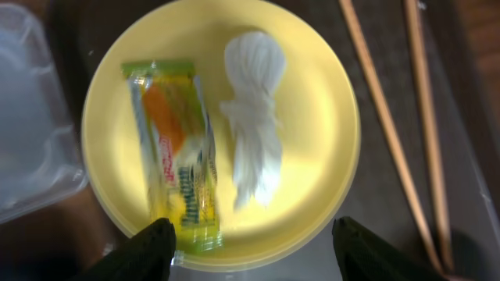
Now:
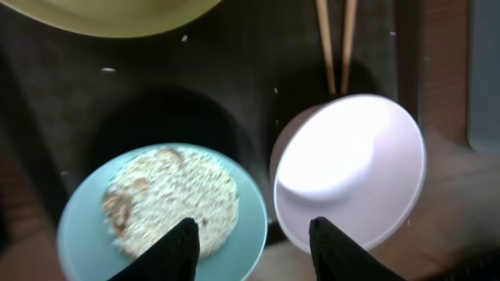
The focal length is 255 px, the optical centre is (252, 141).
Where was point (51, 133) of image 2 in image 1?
out of view
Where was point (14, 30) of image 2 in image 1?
hidden
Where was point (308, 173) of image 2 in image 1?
out of view
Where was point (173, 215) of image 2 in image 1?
out of view
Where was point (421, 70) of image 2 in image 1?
out of view
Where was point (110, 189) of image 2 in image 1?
out of view
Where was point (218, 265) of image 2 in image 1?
out of view
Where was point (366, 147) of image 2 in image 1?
out of view
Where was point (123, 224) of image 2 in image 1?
out of view
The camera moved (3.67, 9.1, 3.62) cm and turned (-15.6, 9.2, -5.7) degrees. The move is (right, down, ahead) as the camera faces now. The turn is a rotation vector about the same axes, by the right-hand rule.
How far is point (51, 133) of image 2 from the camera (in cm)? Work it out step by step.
Match in image 1: out of view, so can't triangulate
Depth by eye: about 16.4 cm
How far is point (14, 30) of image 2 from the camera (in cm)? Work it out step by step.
Match in image 1: hidden, so can't triangulate
Depth by eye: about 14.7 cm
